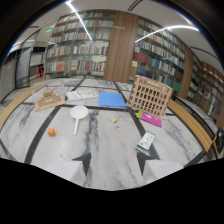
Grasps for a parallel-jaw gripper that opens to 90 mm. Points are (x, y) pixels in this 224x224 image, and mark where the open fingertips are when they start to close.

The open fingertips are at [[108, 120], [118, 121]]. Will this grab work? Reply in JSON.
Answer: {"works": true}

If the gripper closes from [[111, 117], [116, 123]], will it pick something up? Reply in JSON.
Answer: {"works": true}

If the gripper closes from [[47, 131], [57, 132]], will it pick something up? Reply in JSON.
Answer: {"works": true}

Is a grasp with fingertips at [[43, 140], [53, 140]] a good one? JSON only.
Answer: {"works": false, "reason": "misses"}

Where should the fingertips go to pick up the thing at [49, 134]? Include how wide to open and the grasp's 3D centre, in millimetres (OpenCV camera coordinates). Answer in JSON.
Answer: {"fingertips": [[47, 133], [56, 133]], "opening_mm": 57, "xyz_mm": [-299, 105, 350]}

